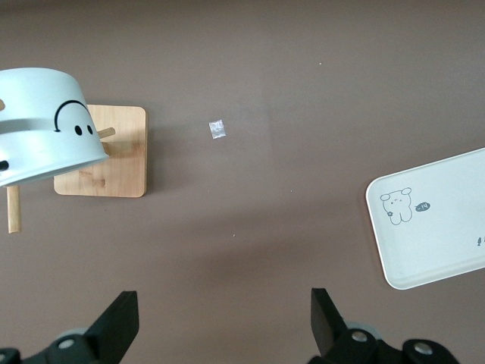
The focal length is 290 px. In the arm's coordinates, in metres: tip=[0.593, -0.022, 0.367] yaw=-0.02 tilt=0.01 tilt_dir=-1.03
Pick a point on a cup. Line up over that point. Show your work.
Cup: at (41, 125)
Going straight down, the gripper lands at: (238, 199)
Offset right in the picture ≈ -0.156 m
Offset up in the picture ≈ 0.107 m
Picture right, in the arm's axes = (cos(yaw), sin(yaw)) = (cos(-0.02), sin(-0.02)) = (1.000, -0.020)
Picture up, in the arm's axes = (-sin(yaw), cos(yaw)) = (0.020, 1.000)
Move = offset right * picture right + offset up * picture up = -0.156 * (1.000, -0.020) + 0.107 * (0.020, 1.000) = (-0.154, 0.110) m
New position = tip + move = (0.593, -0.022) + (-0.154, 0.110) = (0.439, 0.088) m
Distance to move = sqrt((-0.154)^2 + 0.110^2) = 0.189 m
Lined up before the move (within 0.02 m)? 0.189 >= 0.02, so no
